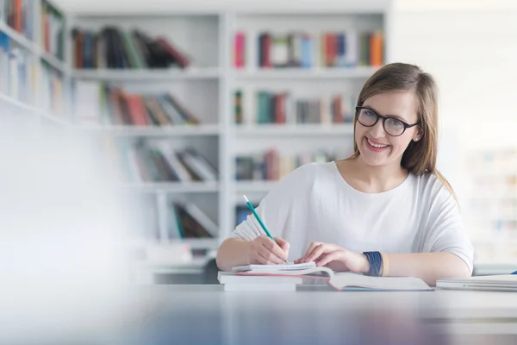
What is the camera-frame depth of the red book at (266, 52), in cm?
485.2
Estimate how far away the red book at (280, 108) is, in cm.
485.2
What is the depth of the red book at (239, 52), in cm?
487.1
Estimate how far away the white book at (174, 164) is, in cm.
482.4
